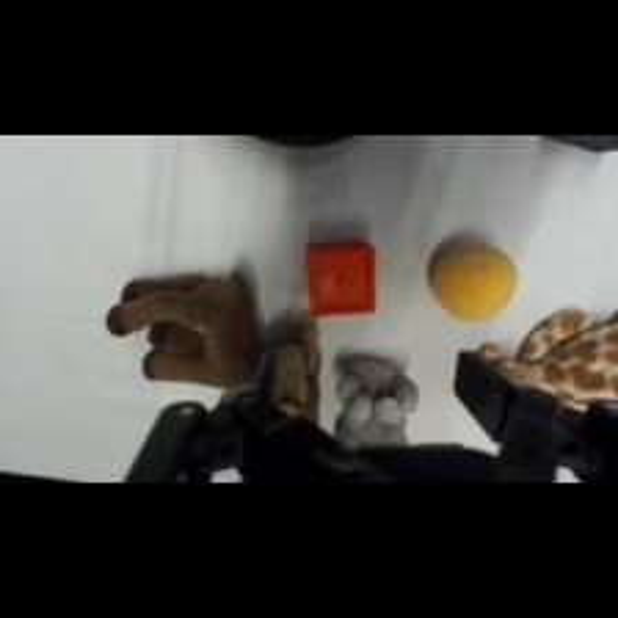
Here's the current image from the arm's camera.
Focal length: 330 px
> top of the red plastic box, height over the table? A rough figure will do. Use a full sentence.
Measured up from the table, the highest point of the red plastic box is at 2 inches.
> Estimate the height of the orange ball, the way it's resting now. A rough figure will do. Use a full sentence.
The orange ball stands 2 inches high.
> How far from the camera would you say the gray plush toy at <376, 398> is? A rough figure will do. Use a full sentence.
From where the picture was taken, the gray plush toy at <376, 398> is about 12 inches away.
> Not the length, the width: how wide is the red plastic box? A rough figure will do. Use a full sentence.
The red plastic box is roughly 2 inches across.
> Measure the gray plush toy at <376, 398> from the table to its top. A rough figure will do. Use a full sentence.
The gray plush toy at <376, 398> rises 3 inches from the table.
